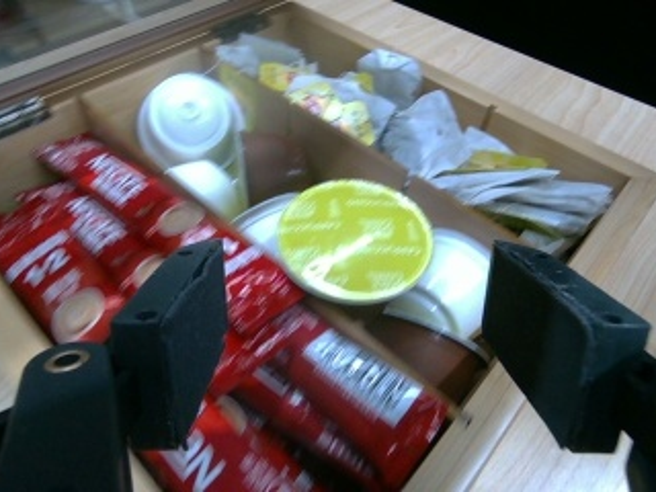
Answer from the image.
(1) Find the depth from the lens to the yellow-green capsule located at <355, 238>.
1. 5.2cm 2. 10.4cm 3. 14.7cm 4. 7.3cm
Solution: 3.
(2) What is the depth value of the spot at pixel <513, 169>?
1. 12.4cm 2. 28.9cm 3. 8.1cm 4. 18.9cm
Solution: 4.
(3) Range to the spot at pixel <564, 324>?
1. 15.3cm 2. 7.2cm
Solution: 2.
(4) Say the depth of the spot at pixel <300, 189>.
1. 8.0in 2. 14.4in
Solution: 1.
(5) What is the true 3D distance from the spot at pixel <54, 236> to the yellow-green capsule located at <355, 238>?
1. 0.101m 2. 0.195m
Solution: 1.
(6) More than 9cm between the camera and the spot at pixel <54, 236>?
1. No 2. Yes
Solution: 2.
